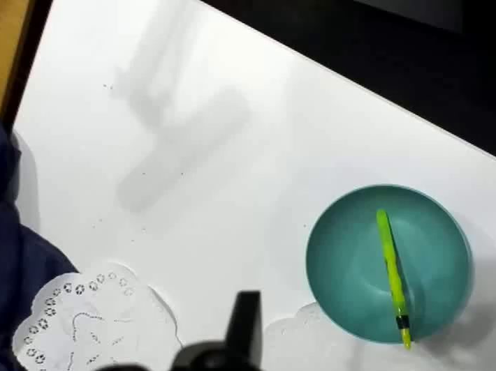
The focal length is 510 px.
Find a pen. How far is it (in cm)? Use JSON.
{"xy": [390, 265], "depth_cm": 57.0}
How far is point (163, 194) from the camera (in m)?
0.66
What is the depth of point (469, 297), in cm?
58.0
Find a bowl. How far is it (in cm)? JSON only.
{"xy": [339, 265], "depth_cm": 60.6}
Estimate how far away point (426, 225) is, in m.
0.57
